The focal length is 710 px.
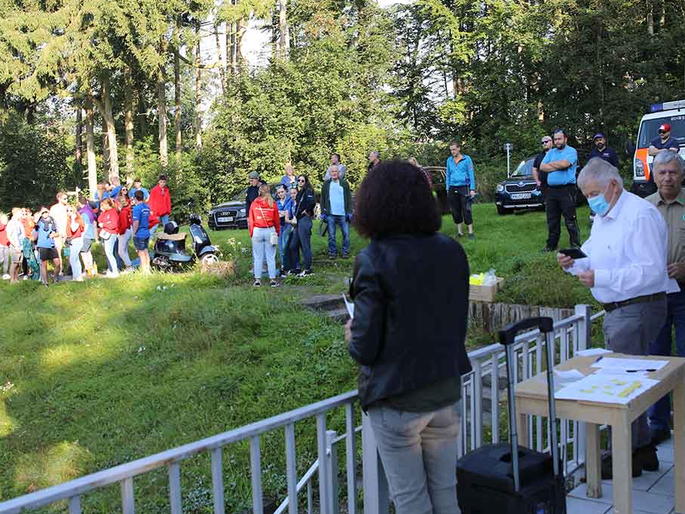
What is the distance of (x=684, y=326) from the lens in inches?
195

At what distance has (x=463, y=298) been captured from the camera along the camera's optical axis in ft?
9.15

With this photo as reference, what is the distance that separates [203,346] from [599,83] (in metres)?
19.8

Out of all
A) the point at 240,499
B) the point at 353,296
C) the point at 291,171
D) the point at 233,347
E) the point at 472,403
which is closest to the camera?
the point at 353,296

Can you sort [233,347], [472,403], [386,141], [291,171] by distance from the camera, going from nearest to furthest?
[472,403] → [233,347] → [291,171] → [386,141]

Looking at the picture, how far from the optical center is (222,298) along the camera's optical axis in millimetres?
11550

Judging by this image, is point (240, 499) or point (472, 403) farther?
point (240, 499)

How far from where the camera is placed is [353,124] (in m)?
27.9

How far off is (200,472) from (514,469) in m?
5.39

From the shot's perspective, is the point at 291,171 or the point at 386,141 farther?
the point at 386,141

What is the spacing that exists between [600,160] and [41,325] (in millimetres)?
11040

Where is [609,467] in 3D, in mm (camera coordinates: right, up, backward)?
(1738, -1373, -4630)

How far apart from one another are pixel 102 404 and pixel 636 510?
733 centimetres

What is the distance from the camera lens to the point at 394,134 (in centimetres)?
2927

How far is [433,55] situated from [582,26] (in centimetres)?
807

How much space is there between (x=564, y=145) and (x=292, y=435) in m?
9.20

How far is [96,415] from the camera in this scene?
30.2 feet

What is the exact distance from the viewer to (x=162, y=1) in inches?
1087

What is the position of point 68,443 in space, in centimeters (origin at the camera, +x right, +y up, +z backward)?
(-339, -231, -871)

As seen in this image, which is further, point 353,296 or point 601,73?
point 601,73

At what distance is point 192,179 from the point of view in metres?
29.2

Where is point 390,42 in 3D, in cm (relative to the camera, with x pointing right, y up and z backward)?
(209, 934, -3081)

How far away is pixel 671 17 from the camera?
26803 millimetres
